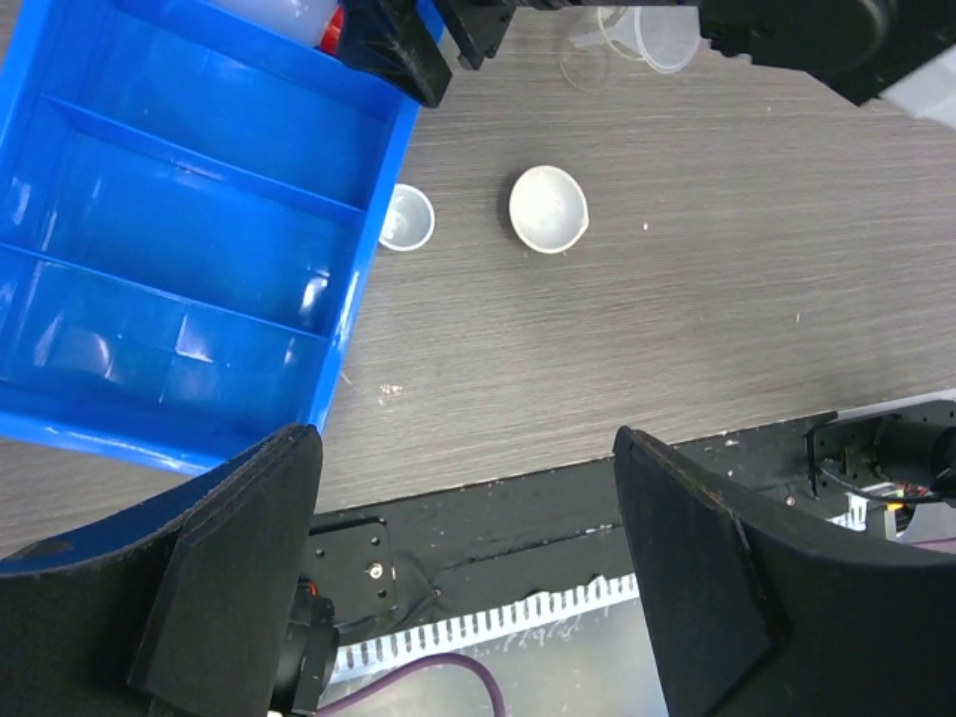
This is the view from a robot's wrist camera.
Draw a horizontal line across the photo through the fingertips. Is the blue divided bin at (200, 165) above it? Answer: yes
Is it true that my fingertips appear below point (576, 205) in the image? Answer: yes
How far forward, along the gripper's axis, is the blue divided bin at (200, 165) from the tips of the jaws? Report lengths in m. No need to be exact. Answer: about 0.24 m
